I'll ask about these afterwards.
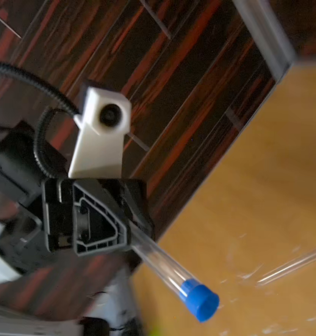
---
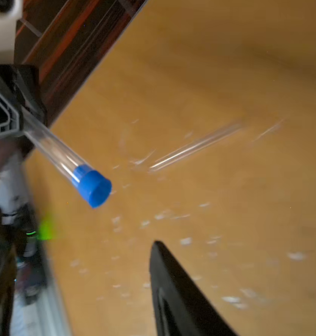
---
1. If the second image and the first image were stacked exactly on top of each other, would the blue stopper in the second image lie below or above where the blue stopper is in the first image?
Above
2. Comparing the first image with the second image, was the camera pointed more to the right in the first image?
No
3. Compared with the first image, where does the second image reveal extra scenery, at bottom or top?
Bottom
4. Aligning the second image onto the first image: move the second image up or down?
Down
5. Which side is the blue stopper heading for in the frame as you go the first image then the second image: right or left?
Left
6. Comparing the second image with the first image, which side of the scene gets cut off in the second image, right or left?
Left
